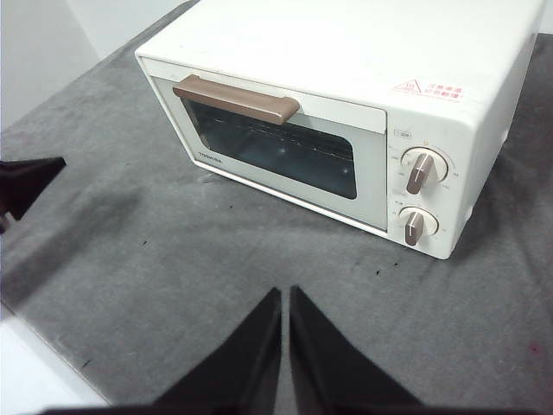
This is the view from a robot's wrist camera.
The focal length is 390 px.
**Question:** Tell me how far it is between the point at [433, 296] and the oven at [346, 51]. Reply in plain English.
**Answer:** Straight-line distance, the point at [433, 296] to the oven at [346, 51]: 25.4 cm.

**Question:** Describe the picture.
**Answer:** A white toaster oven with a brown handle and two knobs sits on a dark grey surface, with dark gripper tips at the bottom and a dark pointed object at the left edge.

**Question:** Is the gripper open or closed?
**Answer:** Nearly closed, with a small gap.

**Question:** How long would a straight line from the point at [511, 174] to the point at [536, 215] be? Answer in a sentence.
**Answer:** A string stretched from the point at [511, 174] to the point at [536, 215] would measure 6.4 cm.

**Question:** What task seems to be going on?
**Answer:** The robot seems to be approaching a toaster oven, perhaps to operate it.

